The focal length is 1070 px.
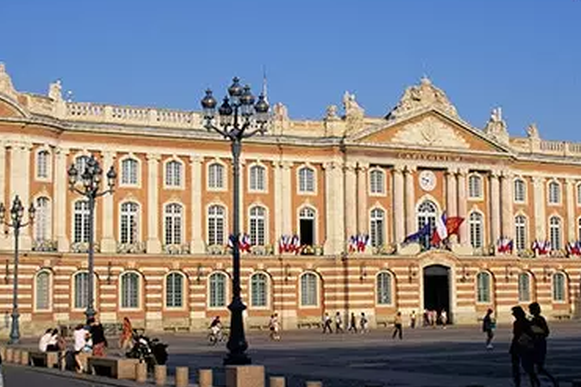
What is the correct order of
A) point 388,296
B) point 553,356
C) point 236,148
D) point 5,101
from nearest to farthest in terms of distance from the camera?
point 236,148
point 553,356
point 5,101
point 388,296

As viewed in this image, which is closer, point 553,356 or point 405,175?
point 553,356

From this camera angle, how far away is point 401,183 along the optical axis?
7366cm

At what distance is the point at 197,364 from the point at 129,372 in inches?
273

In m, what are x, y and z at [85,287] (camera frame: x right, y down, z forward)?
(-12.34, 5.63, 65.13)

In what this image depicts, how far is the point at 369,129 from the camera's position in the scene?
72.7m

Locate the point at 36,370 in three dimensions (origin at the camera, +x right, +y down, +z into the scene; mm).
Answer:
(-8359, 5826, 35739)

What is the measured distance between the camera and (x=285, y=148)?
71.2 metres

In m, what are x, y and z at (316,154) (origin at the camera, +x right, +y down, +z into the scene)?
(1.74, -2.58, 71.89)

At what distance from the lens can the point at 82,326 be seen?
36.5m

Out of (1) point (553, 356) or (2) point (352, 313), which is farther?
(2) point (352, 313)

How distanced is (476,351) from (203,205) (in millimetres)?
31594

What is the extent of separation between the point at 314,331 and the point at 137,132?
55.2ft

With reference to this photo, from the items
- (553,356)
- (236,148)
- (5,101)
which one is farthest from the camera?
(5,101)

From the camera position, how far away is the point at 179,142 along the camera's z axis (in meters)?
68.5

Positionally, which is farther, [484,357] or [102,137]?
[102,137]

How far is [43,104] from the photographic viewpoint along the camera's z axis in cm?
6457

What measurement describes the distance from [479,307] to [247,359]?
50.9 metres

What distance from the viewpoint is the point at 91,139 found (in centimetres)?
6627

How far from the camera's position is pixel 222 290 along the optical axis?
69.3 meters

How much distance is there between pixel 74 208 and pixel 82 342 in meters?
31.7

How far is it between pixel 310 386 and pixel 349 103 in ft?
178

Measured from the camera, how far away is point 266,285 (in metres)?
70.5
